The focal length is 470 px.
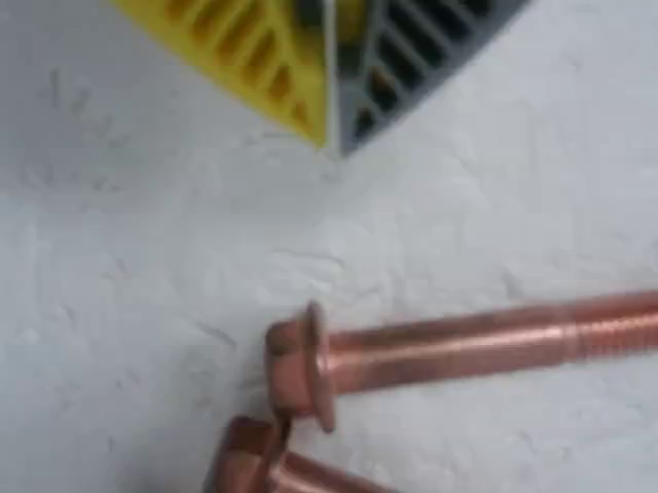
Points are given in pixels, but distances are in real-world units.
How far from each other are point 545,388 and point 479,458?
31mm

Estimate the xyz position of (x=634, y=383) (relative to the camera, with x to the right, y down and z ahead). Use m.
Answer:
(0.101, 0.046, 0.149)

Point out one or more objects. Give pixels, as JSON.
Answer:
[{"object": "copper bolt", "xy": [432, 350]}]

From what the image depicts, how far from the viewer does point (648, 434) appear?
0.144 metres

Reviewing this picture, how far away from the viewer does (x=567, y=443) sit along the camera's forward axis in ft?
0.475

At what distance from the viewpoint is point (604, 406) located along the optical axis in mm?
148

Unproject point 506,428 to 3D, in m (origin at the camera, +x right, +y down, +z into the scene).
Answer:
(0.059, 0.059, 0.147)

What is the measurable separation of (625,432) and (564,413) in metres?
0.019

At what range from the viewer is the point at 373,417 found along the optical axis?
0.490 feet

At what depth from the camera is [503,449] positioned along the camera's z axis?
145 mm

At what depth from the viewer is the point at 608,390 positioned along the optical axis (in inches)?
5.87

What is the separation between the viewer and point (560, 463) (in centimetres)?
14.3

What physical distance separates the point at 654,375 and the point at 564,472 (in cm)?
4.3

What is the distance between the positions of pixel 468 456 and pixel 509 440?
0.014 metres

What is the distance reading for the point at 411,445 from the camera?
0.481 ft
